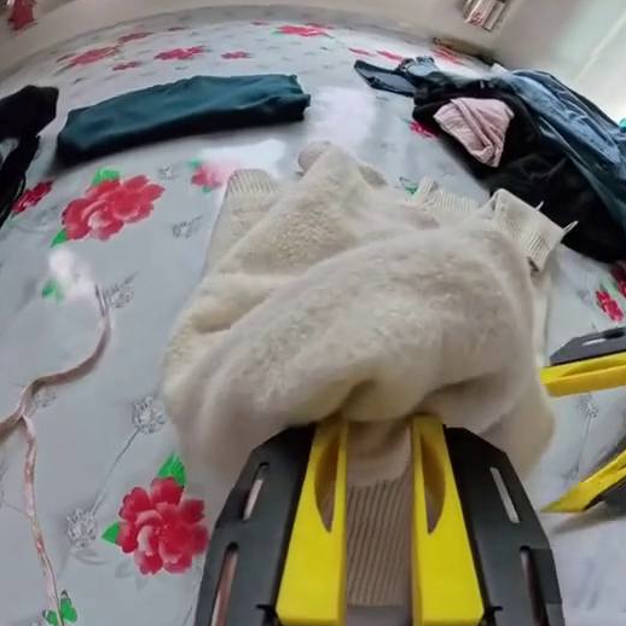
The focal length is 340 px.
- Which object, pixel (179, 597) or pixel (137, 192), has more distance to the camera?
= pixel (137, 192)
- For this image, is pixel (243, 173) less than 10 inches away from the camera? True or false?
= False.
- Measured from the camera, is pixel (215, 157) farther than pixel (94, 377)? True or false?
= True.
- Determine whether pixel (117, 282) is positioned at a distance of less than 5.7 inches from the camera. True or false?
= False.
